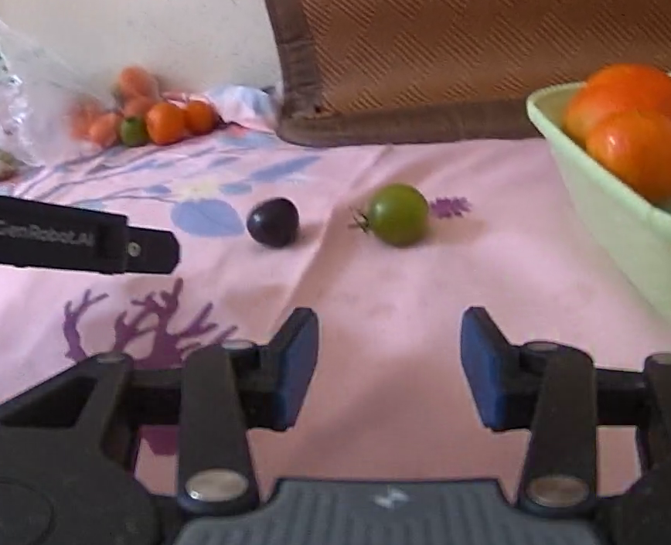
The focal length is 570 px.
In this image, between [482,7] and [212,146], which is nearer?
[482,7]

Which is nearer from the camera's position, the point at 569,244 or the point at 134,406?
the point at 134,406

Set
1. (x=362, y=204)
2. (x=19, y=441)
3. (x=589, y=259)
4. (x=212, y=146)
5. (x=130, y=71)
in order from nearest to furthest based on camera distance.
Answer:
1. (x=19, y=441)
2. (x=589, y=259)
3. (x=362, y=204)
4. (x=212, y=146)
5. (x=130, y=71)

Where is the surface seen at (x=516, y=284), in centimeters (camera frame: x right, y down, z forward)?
(7.2, 0.6, 22.3)

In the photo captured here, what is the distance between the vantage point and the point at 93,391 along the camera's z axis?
3.20 inches

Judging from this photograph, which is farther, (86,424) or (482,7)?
(482,7)

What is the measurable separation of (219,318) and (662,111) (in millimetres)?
208

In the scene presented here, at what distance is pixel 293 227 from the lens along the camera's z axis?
0.28 m

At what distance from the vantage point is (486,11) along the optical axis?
1.334 ft

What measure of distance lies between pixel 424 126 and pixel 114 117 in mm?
297

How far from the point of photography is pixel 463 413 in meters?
0.17

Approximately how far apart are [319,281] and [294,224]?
0.04 metres

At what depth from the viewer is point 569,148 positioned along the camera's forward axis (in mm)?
201

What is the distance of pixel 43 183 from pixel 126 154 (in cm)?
8.0

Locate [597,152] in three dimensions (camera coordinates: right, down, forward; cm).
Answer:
(9.5, -4.2, 19.0)

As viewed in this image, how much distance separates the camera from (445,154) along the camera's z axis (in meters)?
0.35

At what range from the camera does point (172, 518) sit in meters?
0.06

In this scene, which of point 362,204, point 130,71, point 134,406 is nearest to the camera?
point 134,406

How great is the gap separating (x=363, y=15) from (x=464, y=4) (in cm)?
8.6

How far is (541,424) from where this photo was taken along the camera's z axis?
7.2 cm

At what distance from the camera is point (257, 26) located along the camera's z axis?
491 mm

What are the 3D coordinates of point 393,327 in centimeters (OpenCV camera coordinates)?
(2.1, 2.1, 21.6)

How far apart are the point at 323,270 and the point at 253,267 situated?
0.04 metres
